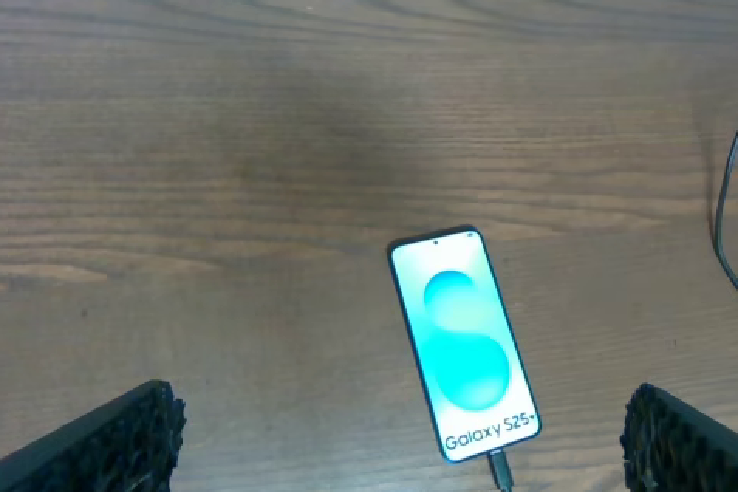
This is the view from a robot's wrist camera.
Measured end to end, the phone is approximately 15.9 centimeters.
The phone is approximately 7.4 centimeters in width.
